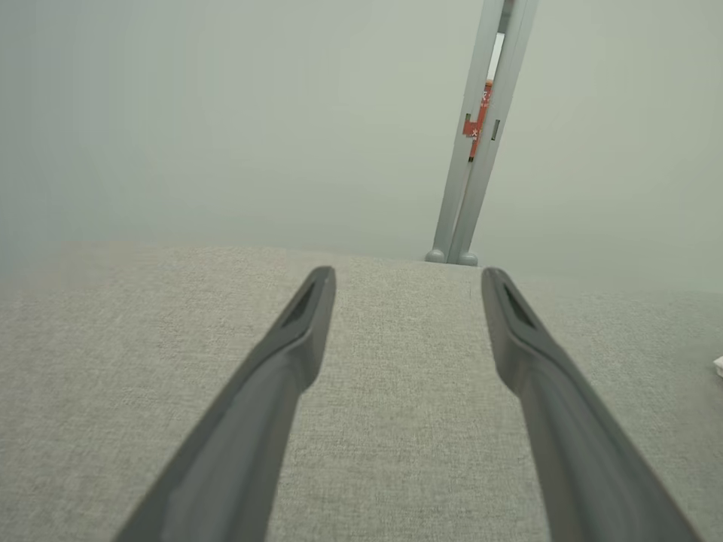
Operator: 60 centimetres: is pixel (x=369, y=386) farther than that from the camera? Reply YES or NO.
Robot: NO
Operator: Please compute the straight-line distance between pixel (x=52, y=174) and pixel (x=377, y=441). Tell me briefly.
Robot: approx 77.2 centimetres
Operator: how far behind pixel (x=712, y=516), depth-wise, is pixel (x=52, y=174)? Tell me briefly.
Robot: 50.0 centimetres.
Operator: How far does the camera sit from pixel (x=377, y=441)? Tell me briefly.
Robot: Approximately 21.0 centimetres.
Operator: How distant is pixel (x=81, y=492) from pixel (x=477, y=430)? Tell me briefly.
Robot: Around 20.4 centimetres, point to point.
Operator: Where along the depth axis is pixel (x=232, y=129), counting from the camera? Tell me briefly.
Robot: That's 62.7 centimetres.
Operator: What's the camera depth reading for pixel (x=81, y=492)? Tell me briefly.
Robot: Looks like 18.0 centimetres.
